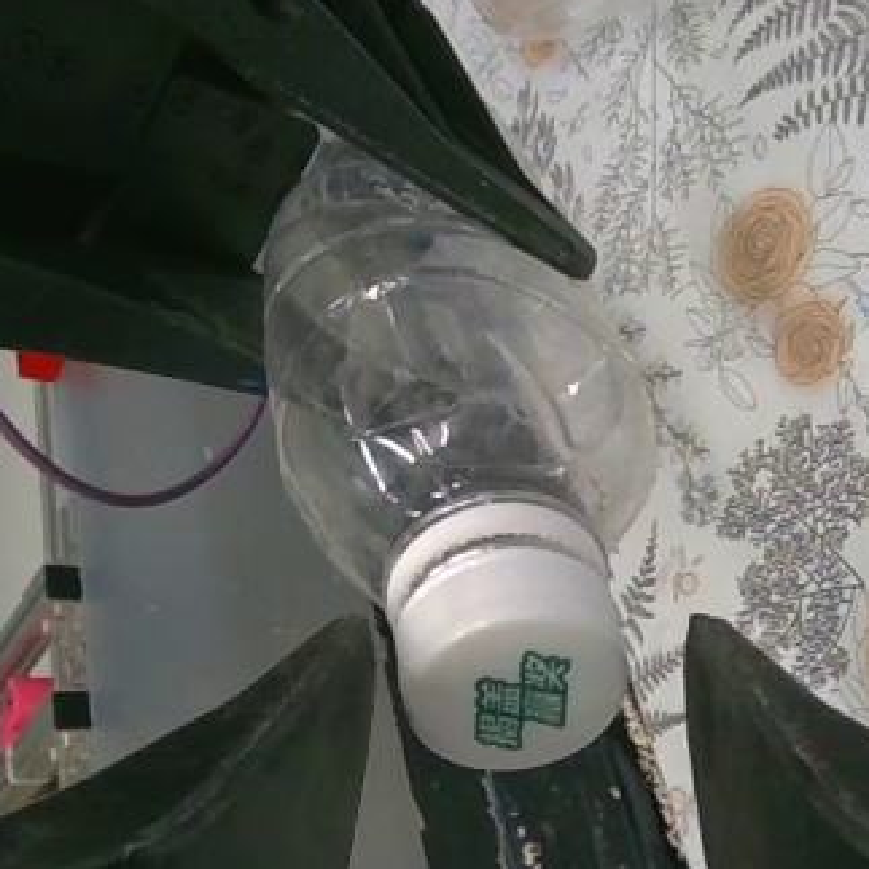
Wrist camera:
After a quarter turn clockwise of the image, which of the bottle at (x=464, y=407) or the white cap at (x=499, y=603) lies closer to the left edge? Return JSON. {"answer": "the white cap"}
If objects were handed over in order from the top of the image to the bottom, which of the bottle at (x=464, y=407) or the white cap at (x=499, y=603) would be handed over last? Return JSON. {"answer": "the white cap"}
